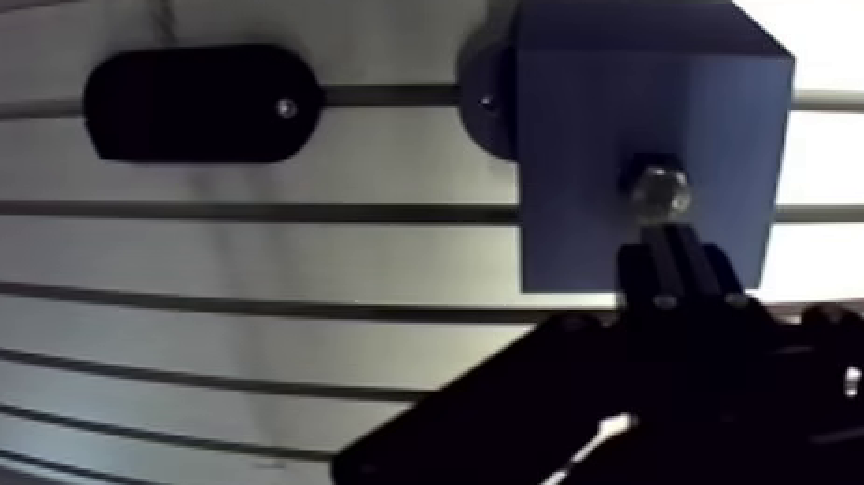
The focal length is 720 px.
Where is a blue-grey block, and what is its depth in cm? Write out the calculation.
Position in the image: (652, 73)
Edge pixels: (517, 143), (782, 143)
Apparent size = 782 - 517 = 265 px
Actual size: about 7.3 cm
Depth = focal length * actual size / apparent size = 720 * 7.3 / 265 = 19.8 cm
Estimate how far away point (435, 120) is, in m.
0.26
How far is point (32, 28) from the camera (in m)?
0.24
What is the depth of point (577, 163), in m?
0.19
